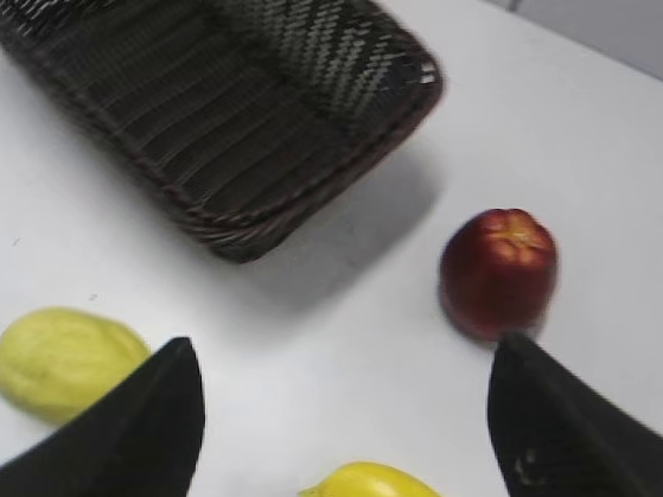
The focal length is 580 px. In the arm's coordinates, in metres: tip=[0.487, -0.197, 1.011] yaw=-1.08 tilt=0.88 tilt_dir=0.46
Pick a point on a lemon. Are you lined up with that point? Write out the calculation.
Lemon: at (63, 359)
Where the gripper would land if lowered straight down: (332, 483)
Offset right in the image ≈ -0.131 m
Offset up in the image ≈ 0.055 m
Image right, in the arm's axes = (cos(yaw), sin(yaw)) = (cos(-1.08), sin(-1.08)) = (0.471, -0.882)
Image up, in the arm's axes = (-sin(yaw), cos(yaw)) = (0.882, 0.471)
Move = offset right × image right + offset up × image up = -0.131 × (0.471, -0.882) + 0.055 × (0.882, 0.471) = (-0.013, 0.141) m
Target = tip + move = (0.487, -0.197) + (-0.013, 0.141) = (0.474, -0.056) m
Length of the move = √((-0.013)² + 0.141²) = 0.142 m
Lined up (within 0.02 m)? 0.142 ≥ 0.02, so no
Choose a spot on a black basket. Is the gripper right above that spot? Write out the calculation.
Black basket: at (248, 107)
Where the gripper would land if lowered straight down: (332, 483)
Offset right in the image ≈ -0.057 m
Offset up in the image ≈ 0.245 m
Image right, in the arm's axes = (cos(yaw), sin(yaw)) = (cos(-1.08), sin(-1.08)) = (0.471, -0.882)
Image up, in the arm's axes = (-sin(yaw), cos(yaw)) = (0.882, 0.471)
Move = offset right × image right + offset up × image up = -0.057 × (0.471, -0.882) + 0.245 × (0.882, 0.471) = (0.189, 0.166) m
Target = tip + move = (0.487, -0.197) + (0.189, 0.166) = (0.676, -0.031) m
Length of the move = √(0.189² + 0.166²) = 0.252 m
Lined up (within 0.02 m)? 0.252 ≥ 0.02, so no
